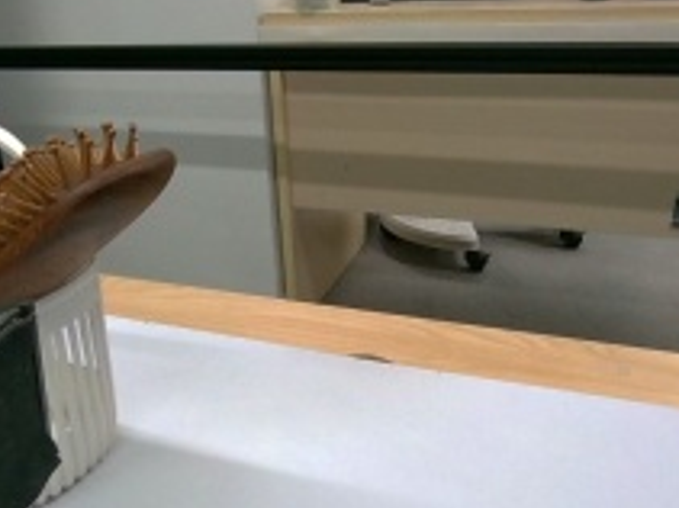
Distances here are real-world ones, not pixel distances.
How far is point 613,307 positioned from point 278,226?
84.2 cm

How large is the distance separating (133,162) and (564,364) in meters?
0.306

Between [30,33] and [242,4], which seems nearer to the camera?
[242,4]

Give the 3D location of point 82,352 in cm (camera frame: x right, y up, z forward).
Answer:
(-11.5, -4.4, 30.5)

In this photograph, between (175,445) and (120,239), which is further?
(120,239)

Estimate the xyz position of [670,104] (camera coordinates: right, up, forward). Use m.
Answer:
(0.572, 0.258, 1.244)

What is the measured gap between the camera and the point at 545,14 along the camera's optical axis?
1.230m

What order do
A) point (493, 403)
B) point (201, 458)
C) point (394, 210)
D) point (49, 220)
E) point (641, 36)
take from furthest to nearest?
point (394, 210), point (641, 36), point (493, 403), point (201, 458), point (49, 220)

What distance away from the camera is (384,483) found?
316 millimetres

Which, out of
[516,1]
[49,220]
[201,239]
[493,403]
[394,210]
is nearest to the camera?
[49,220]

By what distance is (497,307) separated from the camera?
174.7 cm

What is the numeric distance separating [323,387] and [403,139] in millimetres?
1089

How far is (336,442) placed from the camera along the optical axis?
0.345m

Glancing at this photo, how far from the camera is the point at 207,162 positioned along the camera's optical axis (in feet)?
5.128

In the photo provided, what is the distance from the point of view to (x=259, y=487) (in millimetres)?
316

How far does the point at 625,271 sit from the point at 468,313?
0.504 metres

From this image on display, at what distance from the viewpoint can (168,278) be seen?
5.660 feet

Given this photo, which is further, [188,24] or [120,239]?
[120,239]

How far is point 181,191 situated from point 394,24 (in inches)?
24.81

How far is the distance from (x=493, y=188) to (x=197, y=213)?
671 millimetres

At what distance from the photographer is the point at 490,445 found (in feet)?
1.114

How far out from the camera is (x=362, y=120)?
1.437 metres

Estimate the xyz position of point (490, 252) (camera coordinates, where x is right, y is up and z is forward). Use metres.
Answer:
(0.437, 0.003, 2.060)
